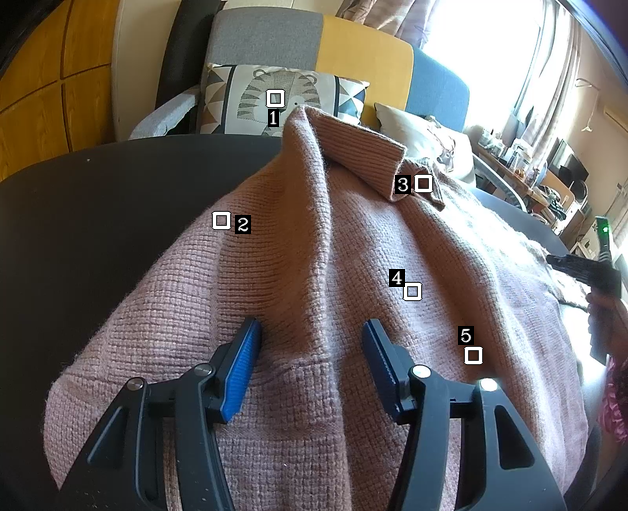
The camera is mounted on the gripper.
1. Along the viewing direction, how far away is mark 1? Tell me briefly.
0.570 m, roughly.
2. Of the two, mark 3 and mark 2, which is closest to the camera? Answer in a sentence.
Mark 2 is closer to the camera.
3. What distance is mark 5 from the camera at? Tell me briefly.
Close to 0.127 m.
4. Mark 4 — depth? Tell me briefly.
Approximately 0.146 m.
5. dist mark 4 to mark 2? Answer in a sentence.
I get 0.130 m.
